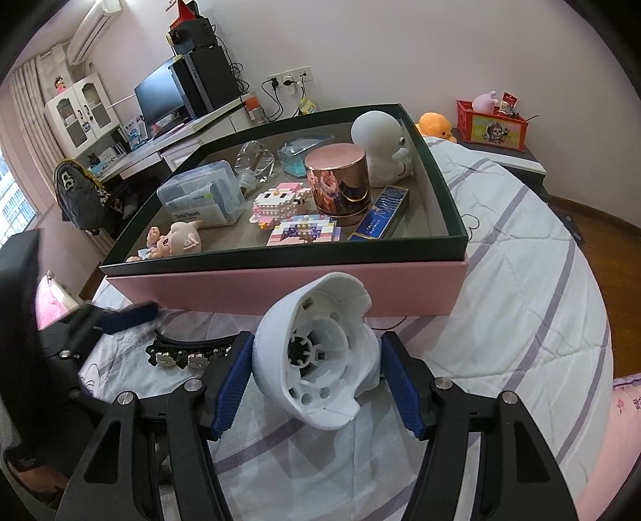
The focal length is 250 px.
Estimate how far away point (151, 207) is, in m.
0.226
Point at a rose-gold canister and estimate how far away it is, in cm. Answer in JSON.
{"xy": [337, 180], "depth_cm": 16.2}
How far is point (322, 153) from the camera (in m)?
0.169
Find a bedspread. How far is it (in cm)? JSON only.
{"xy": [521, 301], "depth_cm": 11.5}
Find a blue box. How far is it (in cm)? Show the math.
Position in the image: (385, 213)
Edge pixels: (370, 209), (395, 227)
Apparent size = √((395 - 370)² + (227 - 209)²) = 31 px
True size ≈ 2.2 cm
Depth = focal length × true size / apparent size = 250 × 2.2 / 31 = 17.7 cm
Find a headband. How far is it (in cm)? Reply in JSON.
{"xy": [188, 349], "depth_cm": 14.7}
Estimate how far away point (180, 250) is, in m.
0.184
